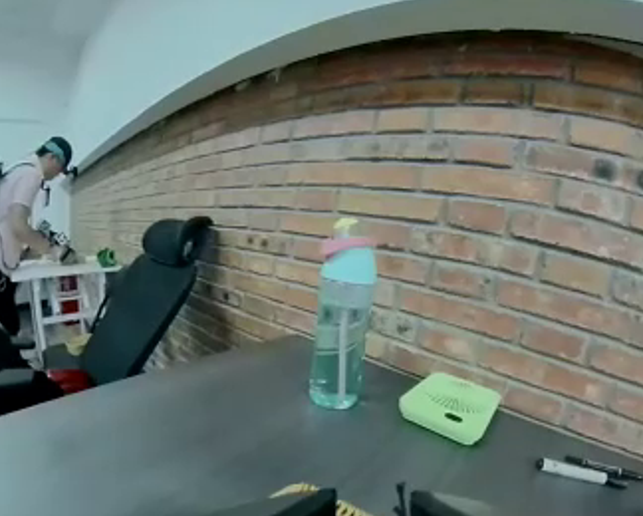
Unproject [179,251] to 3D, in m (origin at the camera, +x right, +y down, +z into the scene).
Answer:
(-0.400, -0.032, 0.855)

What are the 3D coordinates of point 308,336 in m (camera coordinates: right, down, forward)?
(-0.035, 0.190, 0.728)

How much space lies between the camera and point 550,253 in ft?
1.330

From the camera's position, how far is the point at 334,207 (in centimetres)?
69.2

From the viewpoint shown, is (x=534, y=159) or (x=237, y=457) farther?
(x=534, y=159)

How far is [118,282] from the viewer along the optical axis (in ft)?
4.923

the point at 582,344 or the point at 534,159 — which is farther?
the point at 534,159

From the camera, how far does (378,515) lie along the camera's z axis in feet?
0.693

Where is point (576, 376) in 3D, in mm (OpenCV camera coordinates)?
(414, 168, 351)

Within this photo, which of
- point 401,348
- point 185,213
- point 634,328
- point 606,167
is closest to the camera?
point 634,328

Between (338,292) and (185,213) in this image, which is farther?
(185,213)

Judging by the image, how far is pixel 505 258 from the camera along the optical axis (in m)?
0.453

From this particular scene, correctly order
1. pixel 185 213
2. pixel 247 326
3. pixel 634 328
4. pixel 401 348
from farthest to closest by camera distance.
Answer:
pixel 185 213
pixel 247 326
pixel 401 348
pixel 634 328

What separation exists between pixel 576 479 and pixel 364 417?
0.322 metres

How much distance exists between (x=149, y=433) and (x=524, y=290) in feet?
1.942

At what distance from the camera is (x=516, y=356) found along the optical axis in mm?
420

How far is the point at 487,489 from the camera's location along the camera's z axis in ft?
0.770

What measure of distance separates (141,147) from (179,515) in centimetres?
170.2

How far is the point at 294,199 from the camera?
77.3cm

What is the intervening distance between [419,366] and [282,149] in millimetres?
631

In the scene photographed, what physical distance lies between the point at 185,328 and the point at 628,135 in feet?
4.535

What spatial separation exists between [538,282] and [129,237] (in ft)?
5.935

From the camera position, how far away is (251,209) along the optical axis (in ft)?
2.896
